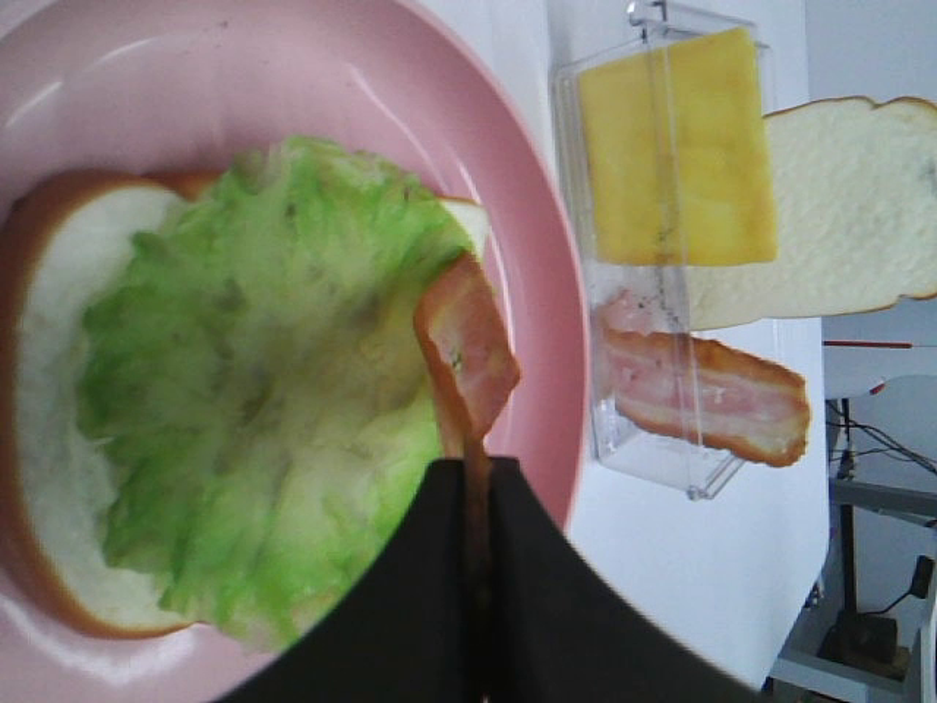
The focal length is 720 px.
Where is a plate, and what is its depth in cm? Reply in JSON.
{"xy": [119, 84], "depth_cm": 15.0}
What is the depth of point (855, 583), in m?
3.616
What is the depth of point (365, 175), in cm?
17.3
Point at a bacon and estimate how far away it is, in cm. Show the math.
Position in the image: (750, 410)
Edge pixels: (601, 362), (809, 422)
Span in pixels = √((809 − 601)² + (422 − 362)²) = 216 px
Actual span ≈ 8.8 cm
Depth = focal length × actual span ÷ span in pixels = 720 × 8.8 ÷ 216 = 29.3 cm
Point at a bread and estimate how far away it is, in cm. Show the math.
Position in the image: (854, 160)
Edge pixels: (801, 106), (824, 314)
Span in pixels = √((824 − 801)² + (314 − 106)²) = 209 px
Actual span ≈ 10.0 cm
Depth = focal length × actual span ÷ span in pixels = 720 × 10.0 ÷ 209 = 34.4 cm
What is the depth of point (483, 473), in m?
0.108
